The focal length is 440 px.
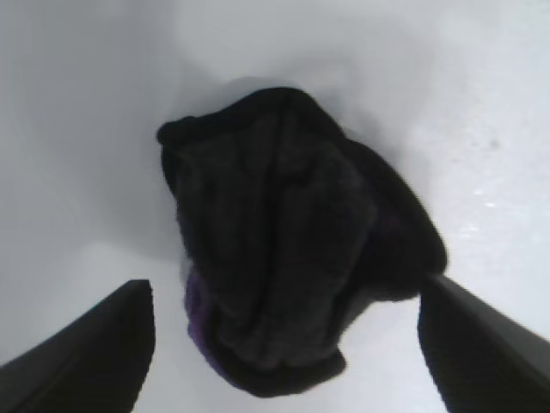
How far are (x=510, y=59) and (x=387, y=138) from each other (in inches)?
2.03

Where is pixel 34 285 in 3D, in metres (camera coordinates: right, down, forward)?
(-0.102, 0.037, 0.187)

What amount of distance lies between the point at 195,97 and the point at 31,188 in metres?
0.077

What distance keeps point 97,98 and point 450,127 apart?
0.437ft

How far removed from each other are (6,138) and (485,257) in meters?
0.194

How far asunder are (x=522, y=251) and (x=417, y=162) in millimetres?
56

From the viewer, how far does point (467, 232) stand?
6.90 inches

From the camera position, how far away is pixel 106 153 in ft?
0.567

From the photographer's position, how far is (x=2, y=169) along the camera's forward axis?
17.6 cm

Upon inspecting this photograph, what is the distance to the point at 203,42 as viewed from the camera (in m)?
0.159

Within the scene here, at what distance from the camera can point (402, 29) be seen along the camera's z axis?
160mm

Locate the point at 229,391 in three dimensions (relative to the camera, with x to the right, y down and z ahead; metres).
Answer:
(-0.021, 0.085, 0.193)

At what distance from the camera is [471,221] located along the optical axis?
17.4 cm

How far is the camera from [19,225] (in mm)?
181

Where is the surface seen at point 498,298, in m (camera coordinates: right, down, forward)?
(0.089, 0.041, 0.180)

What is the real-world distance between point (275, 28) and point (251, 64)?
15 millimetres

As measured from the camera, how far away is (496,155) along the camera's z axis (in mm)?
169

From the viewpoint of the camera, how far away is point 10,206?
0.590 feet
